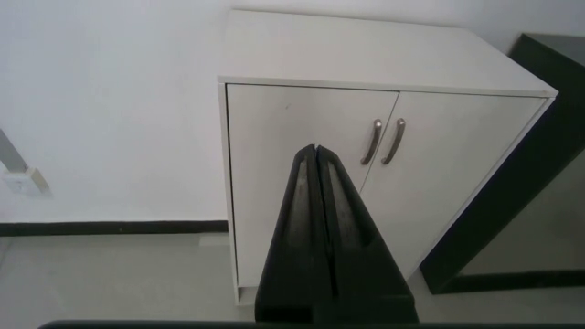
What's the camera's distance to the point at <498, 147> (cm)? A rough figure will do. 55
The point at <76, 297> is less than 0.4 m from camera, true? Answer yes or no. no
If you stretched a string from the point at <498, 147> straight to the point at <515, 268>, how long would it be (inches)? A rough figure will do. 27
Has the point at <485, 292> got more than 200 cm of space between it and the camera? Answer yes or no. no
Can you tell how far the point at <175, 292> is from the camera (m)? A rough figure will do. 0.96
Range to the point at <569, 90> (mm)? 586
